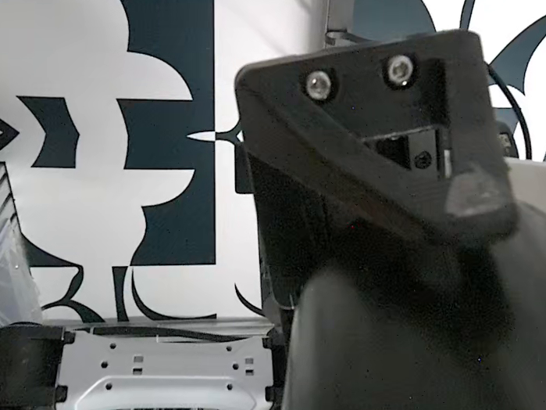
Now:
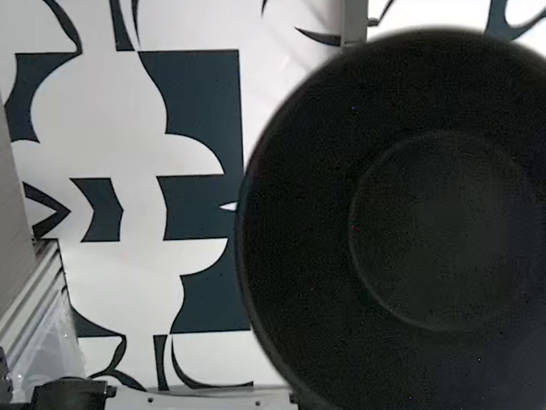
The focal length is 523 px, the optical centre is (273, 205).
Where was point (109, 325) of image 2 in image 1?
[64, 255]
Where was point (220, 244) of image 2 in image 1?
[186, 175]
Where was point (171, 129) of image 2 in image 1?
[134, 46]
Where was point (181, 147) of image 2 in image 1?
[145, 67]
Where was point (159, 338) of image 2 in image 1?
[119, 269]
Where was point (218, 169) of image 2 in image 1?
[186, 94]
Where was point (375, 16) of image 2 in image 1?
out of view
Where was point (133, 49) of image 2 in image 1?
out of view
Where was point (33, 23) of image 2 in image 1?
out of view
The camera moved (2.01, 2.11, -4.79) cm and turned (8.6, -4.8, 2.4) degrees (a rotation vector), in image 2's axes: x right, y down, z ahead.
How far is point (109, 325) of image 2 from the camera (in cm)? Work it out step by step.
Match in image 1: (64, 255)
Lens distortion: small, but non-square pixels can throw off triangulation
Estimated depth ≈ 85.5 cm
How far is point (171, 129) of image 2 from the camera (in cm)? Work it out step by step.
Match in image 1: (134, 46)
Lens distortion: small, but non-square pixels can throw off triangulation
Estimated depth ≈ 74.8 cm
